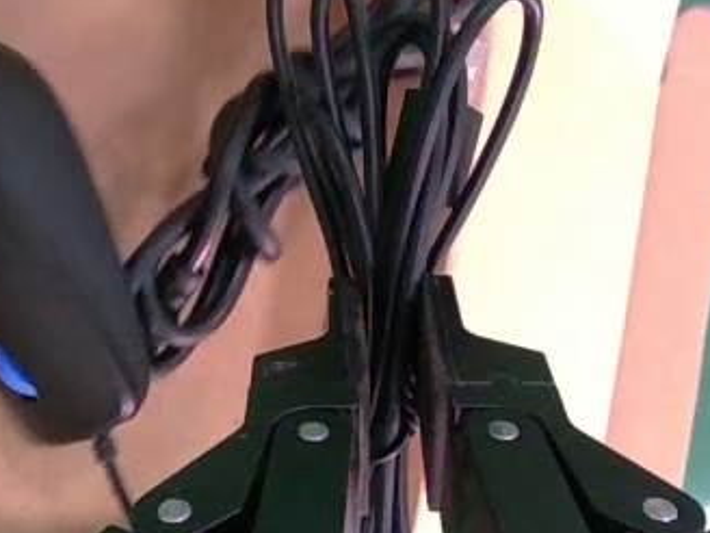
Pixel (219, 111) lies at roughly 307 mm from the camera.
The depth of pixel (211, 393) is 310 mm.
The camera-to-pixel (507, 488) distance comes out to 103 mm.
